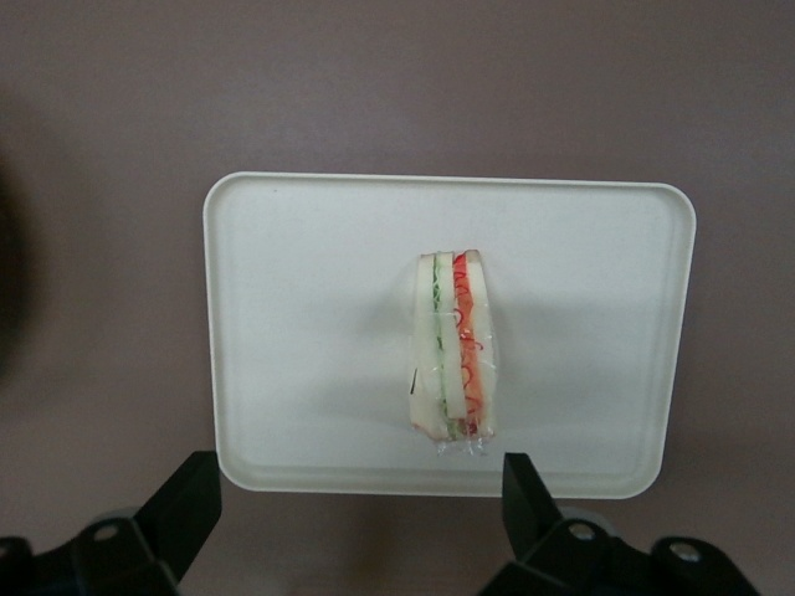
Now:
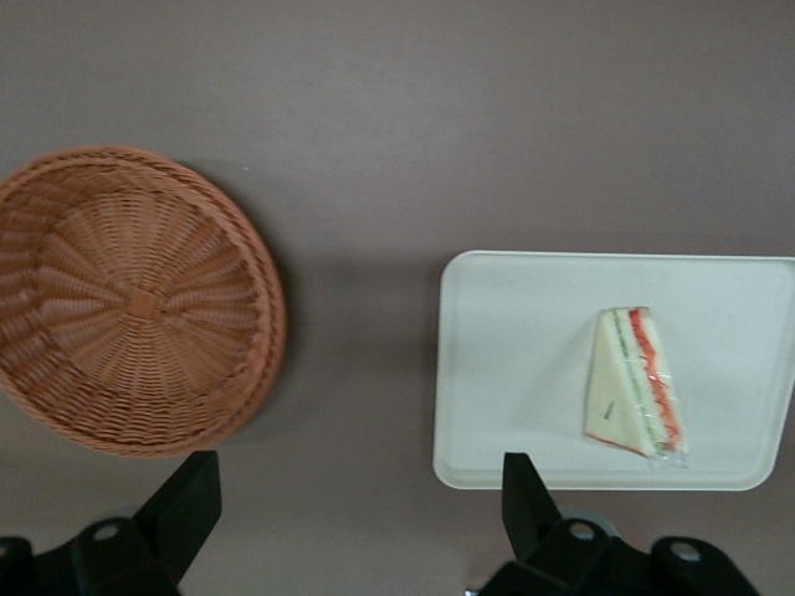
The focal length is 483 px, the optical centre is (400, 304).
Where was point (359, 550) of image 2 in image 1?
hidden
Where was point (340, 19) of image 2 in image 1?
out of view
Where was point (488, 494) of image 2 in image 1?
[297, 499]
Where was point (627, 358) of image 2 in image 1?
[437, 311]
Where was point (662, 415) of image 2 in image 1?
[466, 383]
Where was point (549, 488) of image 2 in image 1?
[374, 493]
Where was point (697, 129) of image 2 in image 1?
[525, 11]
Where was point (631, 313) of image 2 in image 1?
[457, 258]
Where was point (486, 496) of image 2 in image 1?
[295, 500]
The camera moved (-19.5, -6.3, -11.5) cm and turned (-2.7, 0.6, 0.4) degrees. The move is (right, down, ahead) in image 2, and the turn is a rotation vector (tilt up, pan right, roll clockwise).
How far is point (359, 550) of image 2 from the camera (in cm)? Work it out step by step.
Match in image 1: hidden, so can't triangulate
Estimated depth ≈ 56.4 cm
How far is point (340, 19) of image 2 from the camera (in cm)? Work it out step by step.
Match in image 1: out of view, so can't triangulate
Estimated depth ≈ 42.6 cm
